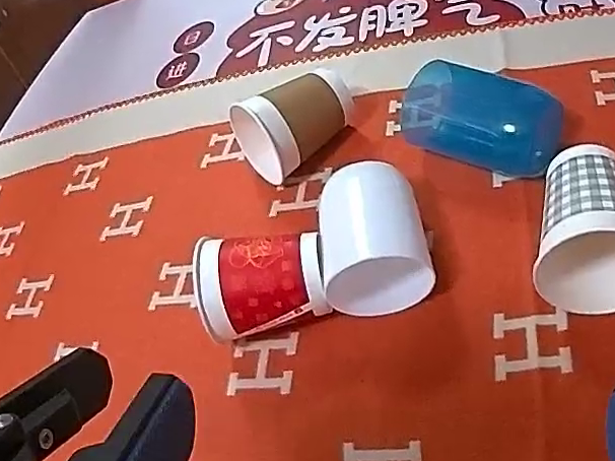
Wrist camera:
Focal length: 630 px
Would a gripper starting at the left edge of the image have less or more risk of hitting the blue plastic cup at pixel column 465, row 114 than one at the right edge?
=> less
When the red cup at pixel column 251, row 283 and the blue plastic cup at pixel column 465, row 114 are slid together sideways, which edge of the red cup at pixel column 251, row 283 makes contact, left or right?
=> right
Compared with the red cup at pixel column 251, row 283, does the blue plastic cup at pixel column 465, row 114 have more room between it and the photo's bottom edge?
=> yes
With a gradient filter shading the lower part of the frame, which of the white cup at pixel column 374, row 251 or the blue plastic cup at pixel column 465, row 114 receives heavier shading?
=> the white cup
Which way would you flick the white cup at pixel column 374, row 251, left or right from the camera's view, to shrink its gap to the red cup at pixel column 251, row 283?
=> left
